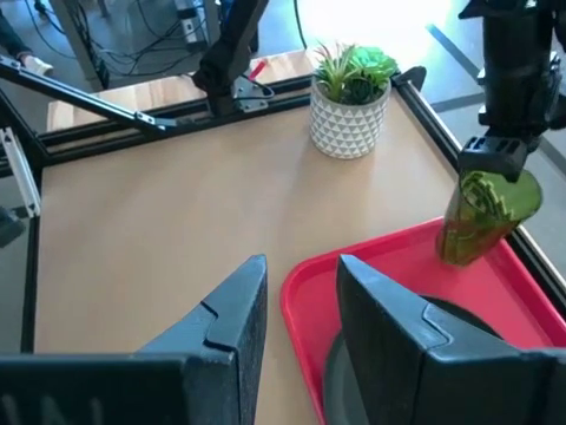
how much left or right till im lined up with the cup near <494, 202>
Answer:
22.0 centimeters right
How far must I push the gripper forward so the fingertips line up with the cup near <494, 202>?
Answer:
28.2 centimeters
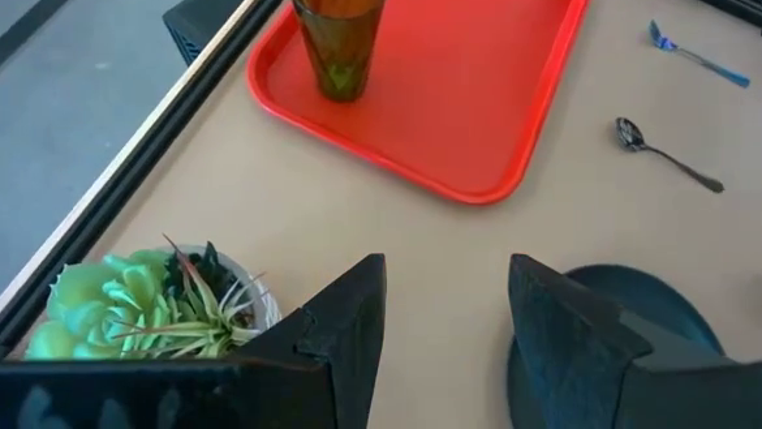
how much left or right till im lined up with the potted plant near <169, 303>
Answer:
16.8 centimeters left
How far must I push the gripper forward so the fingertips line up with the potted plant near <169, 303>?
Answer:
13.8 centimeters
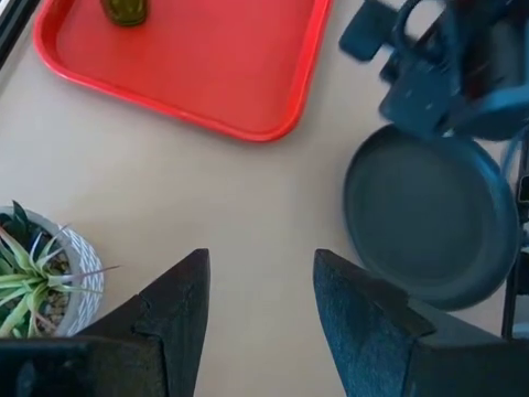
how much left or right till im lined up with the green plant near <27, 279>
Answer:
15.4 centimeters left
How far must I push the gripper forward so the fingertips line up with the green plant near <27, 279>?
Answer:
12.1 centimeters
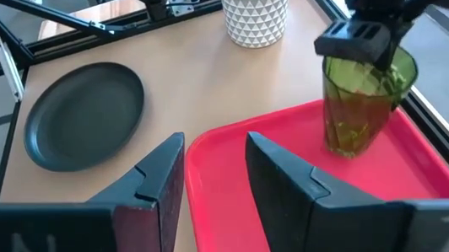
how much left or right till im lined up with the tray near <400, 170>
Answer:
29.2 centimeters right
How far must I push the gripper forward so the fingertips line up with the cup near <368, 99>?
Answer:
17.8 centimeters
